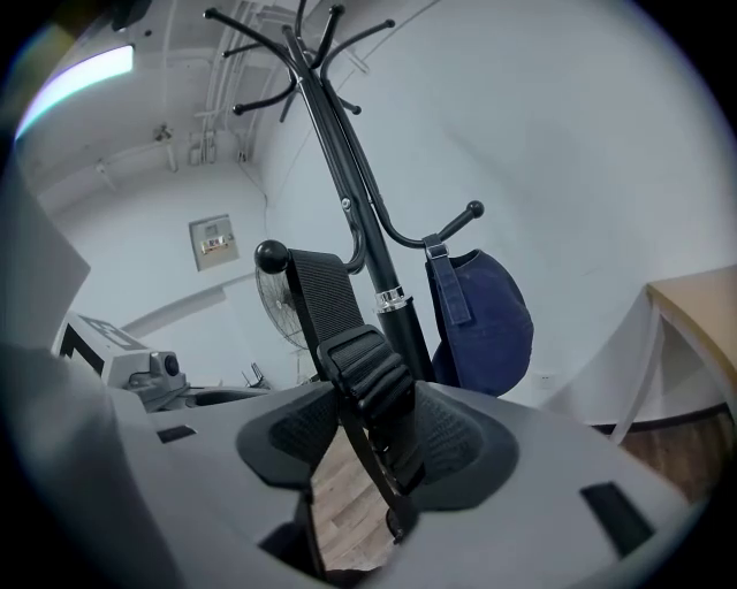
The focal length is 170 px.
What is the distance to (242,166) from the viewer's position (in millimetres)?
1711

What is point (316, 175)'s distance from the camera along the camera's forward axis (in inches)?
43.85

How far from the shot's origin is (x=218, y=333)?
1.538m

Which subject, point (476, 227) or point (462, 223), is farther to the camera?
point (476, 227)

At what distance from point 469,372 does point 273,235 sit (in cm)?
236.3

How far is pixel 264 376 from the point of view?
1758 millimetres

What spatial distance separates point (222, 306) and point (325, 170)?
174.7 centimetres

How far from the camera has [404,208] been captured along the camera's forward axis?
2.485 feet

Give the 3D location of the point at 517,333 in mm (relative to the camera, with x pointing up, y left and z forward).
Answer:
(-42, -164, 160)

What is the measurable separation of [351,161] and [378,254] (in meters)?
0.123

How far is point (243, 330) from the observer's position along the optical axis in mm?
1707

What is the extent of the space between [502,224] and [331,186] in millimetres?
1035

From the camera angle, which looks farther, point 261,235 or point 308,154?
point 261,235

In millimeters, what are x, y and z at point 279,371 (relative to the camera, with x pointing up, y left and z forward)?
(-919, 1111, 1877)

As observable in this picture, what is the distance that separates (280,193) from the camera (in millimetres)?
1560

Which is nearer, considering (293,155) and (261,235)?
(293,155)

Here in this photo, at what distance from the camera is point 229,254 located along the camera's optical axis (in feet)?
5.386

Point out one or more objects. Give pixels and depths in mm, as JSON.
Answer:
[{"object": "black coat rack", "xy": [344, 194], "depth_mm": 183}, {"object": "dark blue backpack", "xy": [477, 322], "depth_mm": 161}]
